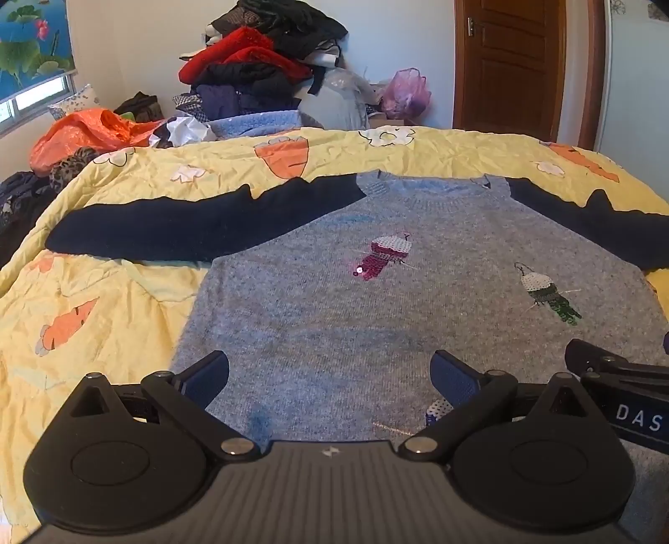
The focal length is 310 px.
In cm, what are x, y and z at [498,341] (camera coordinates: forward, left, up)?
(19.1, -11.6, -4.3)

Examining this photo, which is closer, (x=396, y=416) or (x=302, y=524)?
(x=302, y=524)

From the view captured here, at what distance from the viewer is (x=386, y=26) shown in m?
1.550

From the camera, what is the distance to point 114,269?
0.294 m

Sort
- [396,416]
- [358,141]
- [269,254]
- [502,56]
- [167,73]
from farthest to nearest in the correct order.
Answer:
[167,73]
[502,56]
[358,141]
[269,254]
[396,416]

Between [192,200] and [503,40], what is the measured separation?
228.4 cm

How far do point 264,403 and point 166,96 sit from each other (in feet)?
8.798

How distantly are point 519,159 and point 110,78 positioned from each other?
2847mm

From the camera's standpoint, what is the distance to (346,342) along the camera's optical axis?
0.667ft

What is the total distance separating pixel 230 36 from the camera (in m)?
1.134

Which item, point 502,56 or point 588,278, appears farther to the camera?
point 502,56

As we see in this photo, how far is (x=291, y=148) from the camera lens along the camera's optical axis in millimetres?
487

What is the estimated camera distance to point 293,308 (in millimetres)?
230

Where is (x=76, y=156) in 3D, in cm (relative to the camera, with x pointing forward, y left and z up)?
(53.0, 62.0, 30.0)

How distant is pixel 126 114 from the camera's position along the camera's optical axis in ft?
5.476

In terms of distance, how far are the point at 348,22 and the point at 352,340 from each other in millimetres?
2209

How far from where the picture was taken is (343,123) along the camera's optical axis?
1.538 m

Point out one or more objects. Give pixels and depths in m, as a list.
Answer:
- bed (104, 301): 0.255 m
